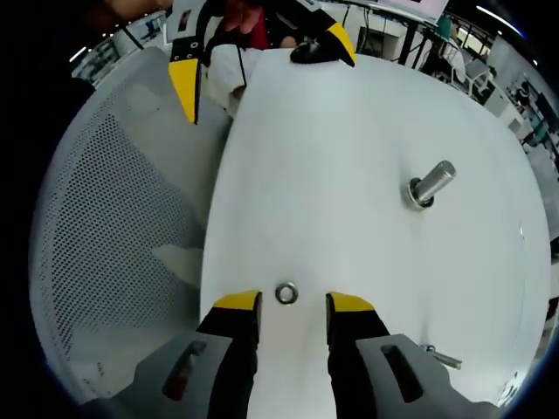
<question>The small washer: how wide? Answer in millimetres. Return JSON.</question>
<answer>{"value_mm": 18}</answer>
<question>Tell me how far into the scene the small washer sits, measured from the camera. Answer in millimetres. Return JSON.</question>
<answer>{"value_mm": 140}</answer>
